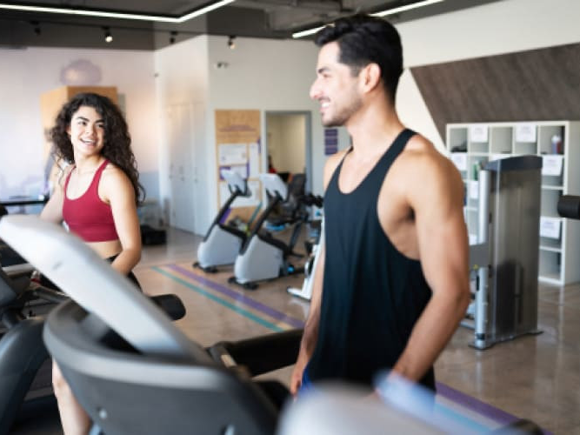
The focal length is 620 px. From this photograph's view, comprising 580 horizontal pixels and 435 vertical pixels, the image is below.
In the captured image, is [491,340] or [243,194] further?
[243,194]

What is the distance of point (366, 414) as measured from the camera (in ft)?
1.96

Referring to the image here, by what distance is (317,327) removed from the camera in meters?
1.80

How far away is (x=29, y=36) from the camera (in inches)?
385

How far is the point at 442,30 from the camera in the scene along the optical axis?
783cm

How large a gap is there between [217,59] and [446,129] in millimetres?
3842

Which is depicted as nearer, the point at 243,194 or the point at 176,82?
the point at 243,194

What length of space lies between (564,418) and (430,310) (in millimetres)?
2609

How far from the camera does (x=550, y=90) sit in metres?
6.82

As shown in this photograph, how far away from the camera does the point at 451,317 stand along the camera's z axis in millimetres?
1412

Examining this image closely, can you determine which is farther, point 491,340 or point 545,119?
point 545,119

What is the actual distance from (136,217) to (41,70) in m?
8.87

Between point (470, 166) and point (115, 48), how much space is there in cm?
654

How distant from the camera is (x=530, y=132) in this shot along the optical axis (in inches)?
274

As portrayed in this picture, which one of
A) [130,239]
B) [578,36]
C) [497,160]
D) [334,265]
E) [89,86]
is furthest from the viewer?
[89,86]

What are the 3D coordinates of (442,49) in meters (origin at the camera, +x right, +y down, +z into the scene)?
(1.90, -2.10, 7.81)

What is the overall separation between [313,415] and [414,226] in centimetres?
95

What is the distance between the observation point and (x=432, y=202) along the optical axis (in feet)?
4.61

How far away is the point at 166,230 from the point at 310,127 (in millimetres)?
3167

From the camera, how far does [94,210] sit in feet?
8.75

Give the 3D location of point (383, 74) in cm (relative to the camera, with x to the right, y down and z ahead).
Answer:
(23, -35, 154)

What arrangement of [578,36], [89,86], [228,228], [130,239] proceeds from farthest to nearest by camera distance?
[89,86]
[228,228]
[578,36]
[130,239]

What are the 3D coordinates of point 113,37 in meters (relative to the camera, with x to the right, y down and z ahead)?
(-3.00, -3.05, 10.57)
